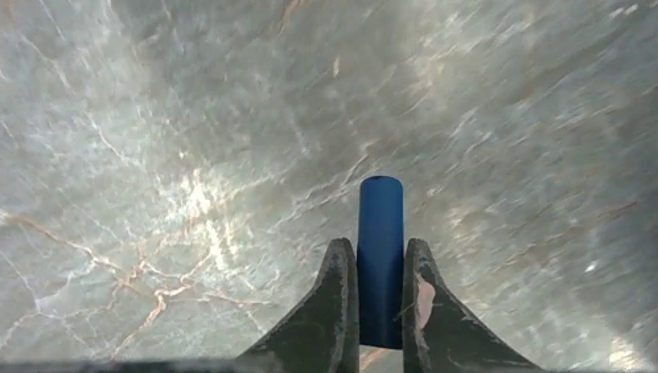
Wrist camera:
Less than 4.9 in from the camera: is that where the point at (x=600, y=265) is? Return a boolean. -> false
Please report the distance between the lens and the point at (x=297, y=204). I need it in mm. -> 245 mm
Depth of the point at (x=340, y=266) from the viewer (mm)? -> 124 mm
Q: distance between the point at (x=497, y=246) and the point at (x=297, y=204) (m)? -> 0.101 m
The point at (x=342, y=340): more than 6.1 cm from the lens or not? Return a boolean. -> true
